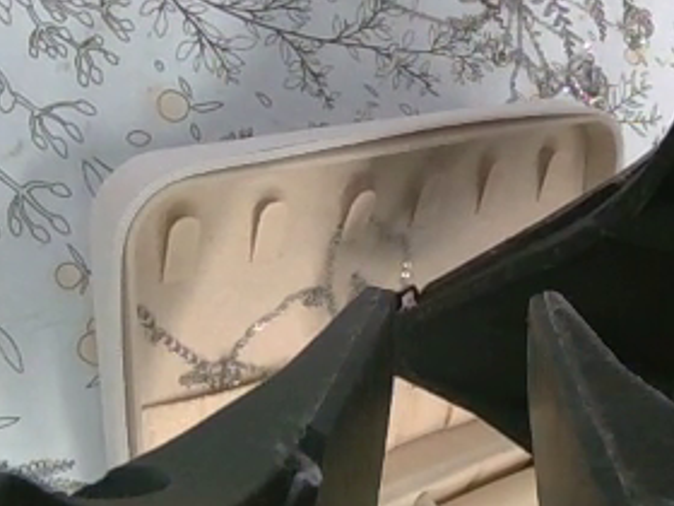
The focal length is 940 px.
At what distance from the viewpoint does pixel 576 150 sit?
28.0 centimetres

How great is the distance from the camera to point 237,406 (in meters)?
0.101

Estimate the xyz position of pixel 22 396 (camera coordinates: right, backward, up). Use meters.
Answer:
(-0.078, -0.250, -0.035)

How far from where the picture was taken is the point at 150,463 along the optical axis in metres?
0.084

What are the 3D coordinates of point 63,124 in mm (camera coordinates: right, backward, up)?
(-71, -257, 34)

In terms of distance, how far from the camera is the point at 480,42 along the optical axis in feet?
1.057

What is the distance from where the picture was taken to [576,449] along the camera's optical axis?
0.282 feet

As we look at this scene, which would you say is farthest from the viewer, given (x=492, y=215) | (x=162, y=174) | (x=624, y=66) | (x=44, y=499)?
(x=624, y=66)

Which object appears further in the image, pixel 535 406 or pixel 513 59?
pixel 513 59

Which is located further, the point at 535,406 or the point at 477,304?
the point at 477,304

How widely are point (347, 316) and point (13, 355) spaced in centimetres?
14.3

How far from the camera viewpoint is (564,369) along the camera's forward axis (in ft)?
0.352

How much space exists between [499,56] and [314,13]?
73 mm

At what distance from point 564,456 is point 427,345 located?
12.5cm

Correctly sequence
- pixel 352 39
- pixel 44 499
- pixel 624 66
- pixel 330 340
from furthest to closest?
pixel 624 66
pixel 352 39
pixel 330 340
pixel 44 499

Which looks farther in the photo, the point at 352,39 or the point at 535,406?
the point at 352,39

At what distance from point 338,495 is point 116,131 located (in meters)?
0.188

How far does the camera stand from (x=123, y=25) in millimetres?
266

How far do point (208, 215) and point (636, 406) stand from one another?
146 mm

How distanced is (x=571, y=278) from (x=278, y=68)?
5.22 inches

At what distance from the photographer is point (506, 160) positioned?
26.9cm

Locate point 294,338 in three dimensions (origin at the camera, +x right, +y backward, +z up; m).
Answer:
(-0.010, -0.256, -0.022)

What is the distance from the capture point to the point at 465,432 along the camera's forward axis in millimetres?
293
